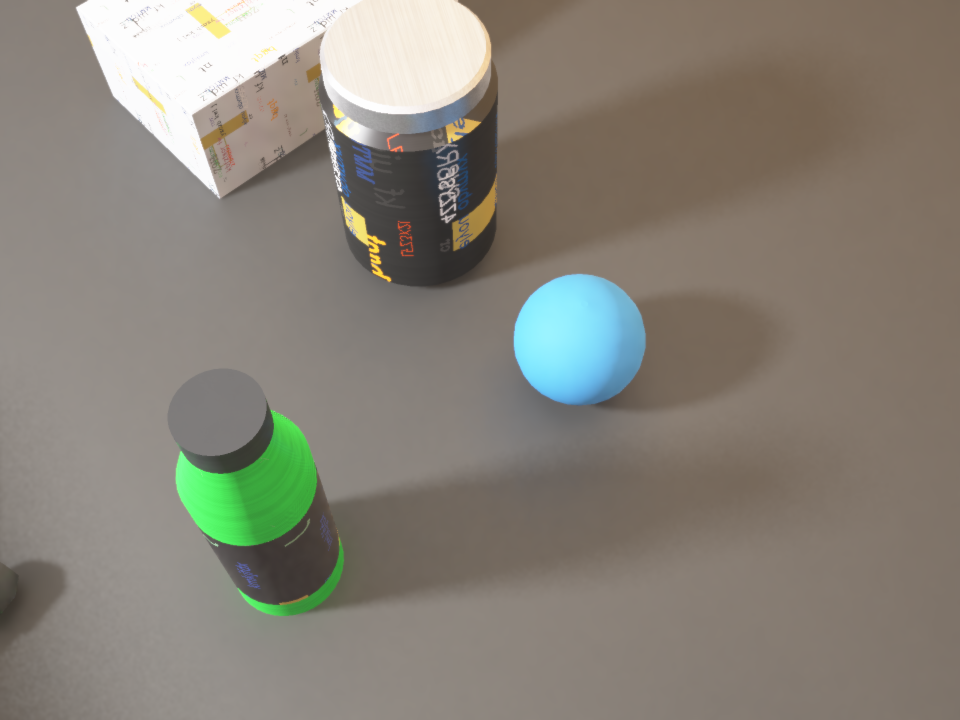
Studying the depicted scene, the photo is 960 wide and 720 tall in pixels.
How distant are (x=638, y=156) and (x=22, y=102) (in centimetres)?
32.9

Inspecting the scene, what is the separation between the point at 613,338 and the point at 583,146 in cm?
15.6

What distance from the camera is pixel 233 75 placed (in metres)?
0.497

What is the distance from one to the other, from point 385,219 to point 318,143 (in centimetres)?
11.6

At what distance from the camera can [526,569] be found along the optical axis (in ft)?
1.445

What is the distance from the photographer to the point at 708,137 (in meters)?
0.557

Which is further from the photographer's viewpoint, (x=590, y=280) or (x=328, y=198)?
(x=328, y=198)

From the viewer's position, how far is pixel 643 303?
1.659 feet

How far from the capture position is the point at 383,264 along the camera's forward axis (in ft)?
1.622

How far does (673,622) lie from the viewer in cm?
42.9

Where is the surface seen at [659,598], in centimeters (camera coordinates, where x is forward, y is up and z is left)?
(43.4, -9.7, -7.3)

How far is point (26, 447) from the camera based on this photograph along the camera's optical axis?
0.470m

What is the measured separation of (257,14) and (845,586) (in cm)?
37.4

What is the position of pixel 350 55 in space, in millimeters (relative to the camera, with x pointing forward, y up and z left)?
(421, 120, 51)

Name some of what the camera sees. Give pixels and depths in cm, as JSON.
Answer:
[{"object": "jar", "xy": [412, 136], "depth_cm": 42.1}]

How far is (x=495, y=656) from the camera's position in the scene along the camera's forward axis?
42.3cm

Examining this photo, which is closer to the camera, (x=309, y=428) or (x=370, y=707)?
(x=370, y=707)

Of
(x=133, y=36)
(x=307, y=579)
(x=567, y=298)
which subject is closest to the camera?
(x=307, y=579)
